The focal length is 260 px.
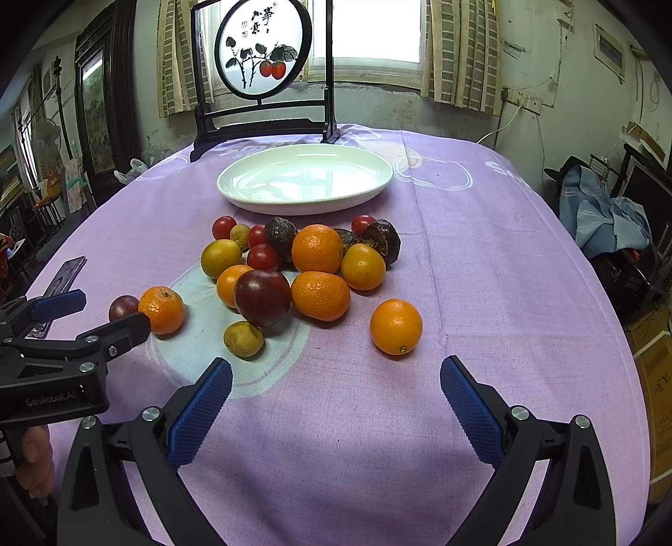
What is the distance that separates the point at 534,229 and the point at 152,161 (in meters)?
1.823

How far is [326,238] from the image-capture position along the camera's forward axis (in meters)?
0.205

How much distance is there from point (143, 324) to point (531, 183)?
1.510 m

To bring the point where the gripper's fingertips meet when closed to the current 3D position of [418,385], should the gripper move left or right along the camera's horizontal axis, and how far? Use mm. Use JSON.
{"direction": "right", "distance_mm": 54}

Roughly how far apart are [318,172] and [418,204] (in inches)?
6.87

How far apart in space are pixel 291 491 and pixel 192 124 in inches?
62.81

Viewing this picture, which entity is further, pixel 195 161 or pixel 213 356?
pixel 195 161

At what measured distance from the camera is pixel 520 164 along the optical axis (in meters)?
0.929

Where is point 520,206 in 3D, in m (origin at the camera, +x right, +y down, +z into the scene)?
(0.306, -0.134, 0.340)

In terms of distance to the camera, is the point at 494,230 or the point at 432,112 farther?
the point at 432,112

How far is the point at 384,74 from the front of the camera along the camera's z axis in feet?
2.719

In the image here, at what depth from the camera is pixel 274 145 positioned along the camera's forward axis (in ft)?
1.729

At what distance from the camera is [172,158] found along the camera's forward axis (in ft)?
1.717

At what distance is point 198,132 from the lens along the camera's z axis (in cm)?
51.5

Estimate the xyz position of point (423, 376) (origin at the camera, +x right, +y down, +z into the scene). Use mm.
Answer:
(60, 63, 166)

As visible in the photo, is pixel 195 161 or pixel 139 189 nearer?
pixel 139 189

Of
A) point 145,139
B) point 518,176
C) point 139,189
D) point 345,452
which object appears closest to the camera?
point 345,452

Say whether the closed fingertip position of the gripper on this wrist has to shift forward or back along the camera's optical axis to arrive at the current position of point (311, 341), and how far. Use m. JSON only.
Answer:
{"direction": "forward", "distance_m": 0.060}

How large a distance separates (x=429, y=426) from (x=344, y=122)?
122.6cm

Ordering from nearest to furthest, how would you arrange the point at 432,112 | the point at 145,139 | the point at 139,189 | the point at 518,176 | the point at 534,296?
the point at 534,296 < the point at 139,189 < the point at 518,176 < the point at 432,112 < the point at 145,139

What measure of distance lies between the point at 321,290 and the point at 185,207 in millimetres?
307

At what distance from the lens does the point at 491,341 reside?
18.0 centimetres

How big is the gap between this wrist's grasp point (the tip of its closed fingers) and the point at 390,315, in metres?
0.054

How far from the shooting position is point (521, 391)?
0.146 m

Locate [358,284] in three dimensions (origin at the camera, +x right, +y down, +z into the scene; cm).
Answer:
(1.7, -0.1, 21.0)

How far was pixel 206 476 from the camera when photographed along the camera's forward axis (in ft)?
0.371

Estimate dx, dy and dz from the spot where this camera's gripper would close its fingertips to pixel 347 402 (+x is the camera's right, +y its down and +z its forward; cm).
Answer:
(0.6, 3.9, 2.6)
